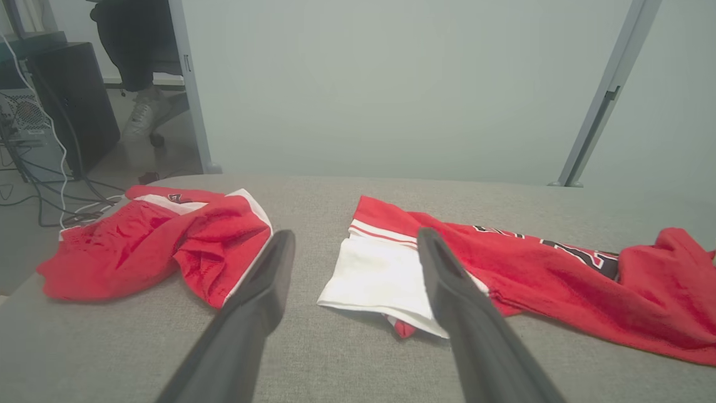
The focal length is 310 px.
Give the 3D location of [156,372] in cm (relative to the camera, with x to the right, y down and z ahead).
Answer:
(-15.0, 12.8, 21.9)

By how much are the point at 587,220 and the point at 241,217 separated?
1.500 ft

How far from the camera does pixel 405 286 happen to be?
0.890 feet

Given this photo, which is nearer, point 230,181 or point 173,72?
point 230,181

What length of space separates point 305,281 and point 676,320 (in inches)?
12.97

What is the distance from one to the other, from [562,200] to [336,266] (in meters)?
0.392

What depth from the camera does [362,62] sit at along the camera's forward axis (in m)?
0.708

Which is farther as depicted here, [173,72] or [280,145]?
[173,72]

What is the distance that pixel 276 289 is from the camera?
8.1 cm

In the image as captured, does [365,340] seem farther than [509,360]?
Yes

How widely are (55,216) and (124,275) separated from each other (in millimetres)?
1126

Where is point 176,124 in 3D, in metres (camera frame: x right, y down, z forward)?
(-1.085, -0.458, 1.858)

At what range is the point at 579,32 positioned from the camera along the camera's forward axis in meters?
0.677

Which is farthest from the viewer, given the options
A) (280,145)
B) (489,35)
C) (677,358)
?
(280,145)

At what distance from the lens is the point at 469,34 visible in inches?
26.73

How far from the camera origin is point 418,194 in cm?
46.2

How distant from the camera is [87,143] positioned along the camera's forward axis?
129.7 cm

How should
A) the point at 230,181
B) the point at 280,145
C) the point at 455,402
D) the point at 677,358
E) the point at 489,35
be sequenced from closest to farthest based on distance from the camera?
1. the point at 455,402
2. the point at 677,358
3. the point at 230,181
4. the point at 489,35
5. the point at 280,145

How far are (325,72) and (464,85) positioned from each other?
326mm

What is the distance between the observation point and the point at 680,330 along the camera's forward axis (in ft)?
0.788

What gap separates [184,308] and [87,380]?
0.263 feet

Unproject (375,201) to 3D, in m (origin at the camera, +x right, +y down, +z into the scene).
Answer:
(0.022, 0.001, 0.374)

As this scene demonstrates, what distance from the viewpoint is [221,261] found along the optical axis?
0.274 metres
